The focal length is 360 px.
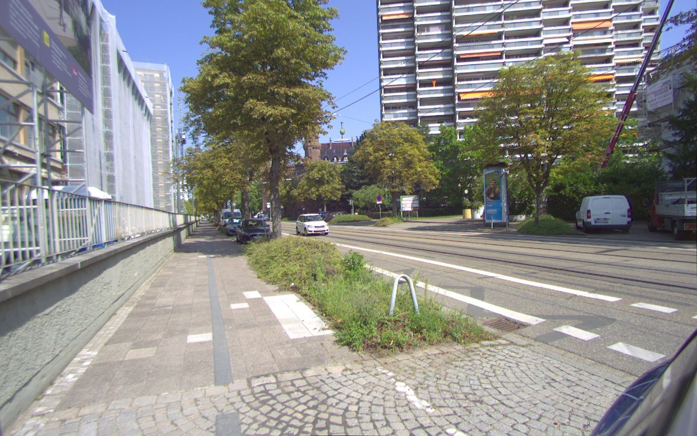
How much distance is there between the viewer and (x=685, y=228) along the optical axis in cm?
1312

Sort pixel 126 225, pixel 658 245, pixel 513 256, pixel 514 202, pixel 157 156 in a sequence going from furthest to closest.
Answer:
1. pixel 157 156
2. pixel 514 202
3. pixel 658 245
4. pixel 513 256
5. pixel 126 225

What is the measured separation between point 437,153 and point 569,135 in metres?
26.0

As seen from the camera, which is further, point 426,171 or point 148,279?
point 426,171

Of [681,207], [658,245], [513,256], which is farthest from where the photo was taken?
[681,207]

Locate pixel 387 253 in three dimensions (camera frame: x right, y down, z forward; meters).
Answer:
(1.46, 1.29, 12.06)

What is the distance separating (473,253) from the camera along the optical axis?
11.1 m

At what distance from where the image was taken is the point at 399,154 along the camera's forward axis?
36.1 metres

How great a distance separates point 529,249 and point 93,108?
1190 cm

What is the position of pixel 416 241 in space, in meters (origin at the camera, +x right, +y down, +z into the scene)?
(3.18, 1.16, 15.69)

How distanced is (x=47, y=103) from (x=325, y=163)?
5532cm

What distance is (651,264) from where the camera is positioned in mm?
8015

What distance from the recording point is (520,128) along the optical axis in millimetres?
21150

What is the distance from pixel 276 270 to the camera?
8.05 meters

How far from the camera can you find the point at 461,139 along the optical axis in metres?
43.6

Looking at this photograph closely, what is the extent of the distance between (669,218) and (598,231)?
9.57 feet

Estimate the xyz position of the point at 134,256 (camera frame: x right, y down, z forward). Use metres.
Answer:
(-4.10, 0.80, 7.05)

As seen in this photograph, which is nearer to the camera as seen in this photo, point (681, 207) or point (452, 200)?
point (681, 207)

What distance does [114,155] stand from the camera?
35.2 meters

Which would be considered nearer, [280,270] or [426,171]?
[280,270]

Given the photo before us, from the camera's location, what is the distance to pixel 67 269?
11.8 feet

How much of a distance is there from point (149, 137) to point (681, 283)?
73.6 m

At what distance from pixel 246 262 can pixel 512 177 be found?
24681 mm
